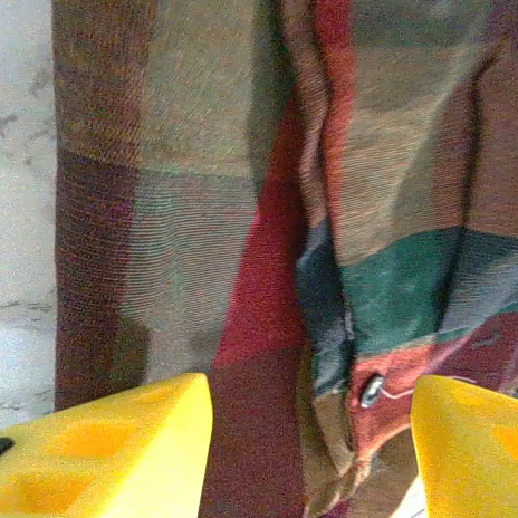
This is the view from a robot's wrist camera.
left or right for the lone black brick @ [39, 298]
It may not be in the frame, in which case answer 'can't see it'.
can't see it
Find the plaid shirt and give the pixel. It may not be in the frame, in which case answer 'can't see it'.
[399, 219]
